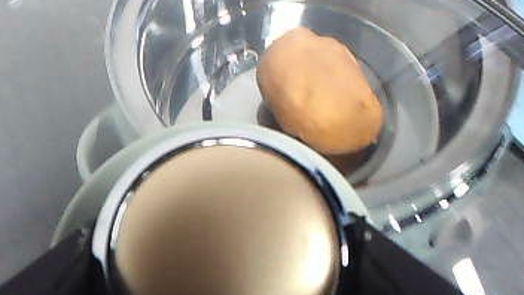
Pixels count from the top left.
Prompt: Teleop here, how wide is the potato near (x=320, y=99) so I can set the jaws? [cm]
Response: roughly 6.2 cm

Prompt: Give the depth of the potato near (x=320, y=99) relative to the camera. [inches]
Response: roughly 16.6 in

